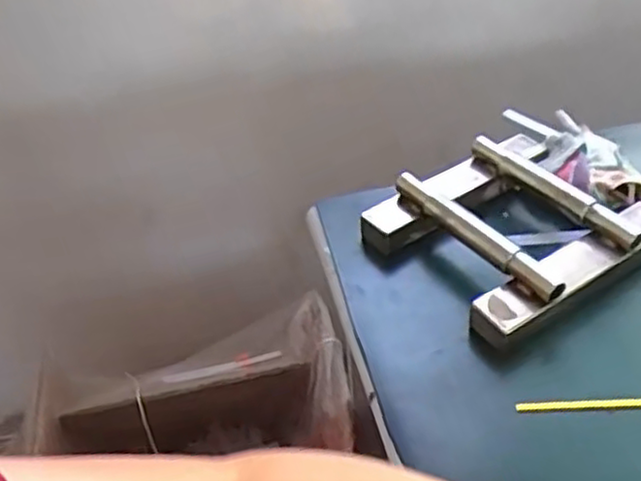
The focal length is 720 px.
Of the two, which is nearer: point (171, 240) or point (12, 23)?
point (12, 23)

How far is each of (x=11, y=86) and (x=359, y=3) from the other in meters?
0.59

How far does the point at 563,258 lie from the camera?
1.848 feet

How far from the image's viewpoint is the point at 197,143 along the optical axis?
1.15m

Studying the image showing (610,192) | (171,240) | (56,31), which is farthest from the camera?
(171,240)

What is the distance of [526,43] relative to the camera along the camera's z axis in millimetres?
1130

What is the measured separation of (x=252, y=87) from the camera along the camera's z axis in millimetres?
1002

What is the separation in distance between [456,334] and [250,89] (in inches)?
22.65

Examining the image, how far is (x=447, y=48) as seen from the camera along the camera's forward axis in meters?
1.11

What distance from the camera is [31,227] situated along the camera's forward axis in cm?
132.3

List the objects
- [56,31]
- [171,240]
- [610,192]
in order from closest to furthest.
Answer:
[610,192] → [56,31] → [171,240]

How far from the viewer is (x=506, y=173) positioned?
634 millimetres

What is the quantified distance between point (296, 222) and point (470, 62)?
0.38 m

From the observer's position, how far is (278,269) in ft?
4.04

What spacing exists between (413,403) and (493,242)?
14.2 cm

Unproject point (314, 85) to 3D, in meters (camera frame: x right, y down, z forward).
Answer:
(-0.008, -0.215, 0.995)

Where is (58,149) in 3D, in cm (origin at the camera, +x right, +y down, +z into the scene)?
(-45.2, -15.6, 123.5)

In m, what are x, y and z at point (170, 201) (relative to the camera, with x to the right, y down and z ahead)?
(-0.259, -0.068, 1.233)

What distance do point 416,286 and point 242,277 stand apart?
0.71m

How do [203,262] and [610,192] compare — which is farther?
[203,262]

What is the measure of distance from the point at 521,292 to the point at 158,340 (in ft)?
3.06

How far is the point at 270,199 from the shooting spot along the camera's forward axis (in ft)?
3.83
